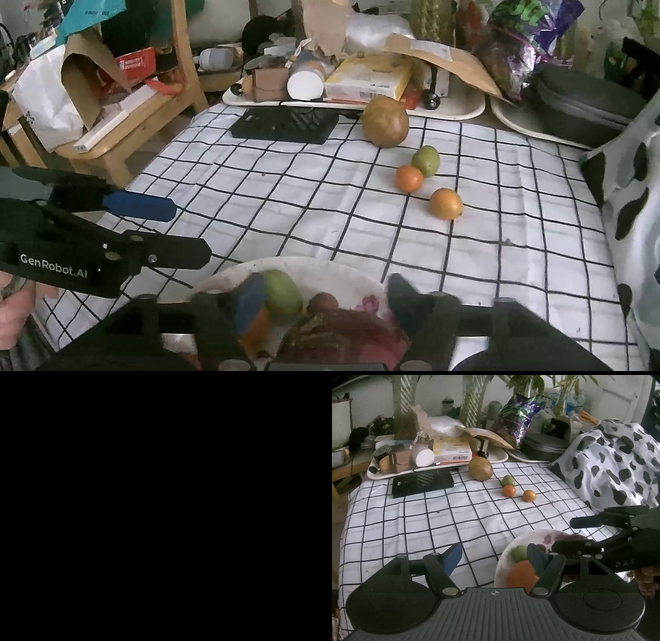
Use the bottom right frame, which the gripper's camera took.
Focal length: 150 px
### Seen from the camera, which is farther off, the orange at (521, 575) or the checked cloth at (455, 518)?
The checked cloth

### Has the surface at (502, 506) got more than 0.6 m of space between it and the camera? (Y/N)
N

